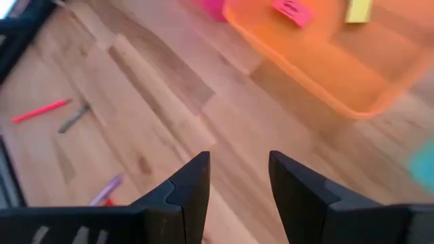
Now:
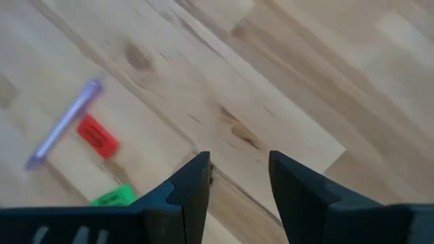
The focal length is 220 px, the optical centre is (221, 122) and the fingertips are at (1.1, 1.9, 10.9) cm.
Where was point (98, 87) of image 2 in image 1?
[119, 181]
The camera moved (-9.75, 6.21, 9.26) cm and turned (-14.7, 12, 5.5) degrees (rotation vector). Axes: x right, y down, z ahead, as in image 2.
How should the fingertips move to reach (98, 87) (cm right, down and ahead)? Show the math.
Same point in image 1: (119, 181)
Lens distortion: small
With the camera's turn undone = (119, 181) rotated by (14.7, -12, -5.5) degrees = (66, 139)
Disparity in y = 139 - 87 = 52 px
Pixels from centre = 139 - 122 = 17 px
Depth = (focal length * move down - pixels from centre * move ahead) / disparity = (220 * 6.21 - 17 * 9.26) / 52 = (1366.2 - 157.42) / 52 = 1208.78 / 52 = 23.2 cm
Right of the camera = (x - centre x) * depth / focal length = (98 - 221) * 23.2 / 220 = -13.0 cm
Down from the camera = (y - centre y) * depth / focal length = (87 - 122) * 23.2 / 220 = -3.7 cm
Offset = (right, down, depth) - fingertips = (-13.0, -3.7, 23.2) - (1.1, 1.9, 10.9) = (-14.1, -5.6, 12.3) cm
If I closed now, would that point be between the fingertips? no
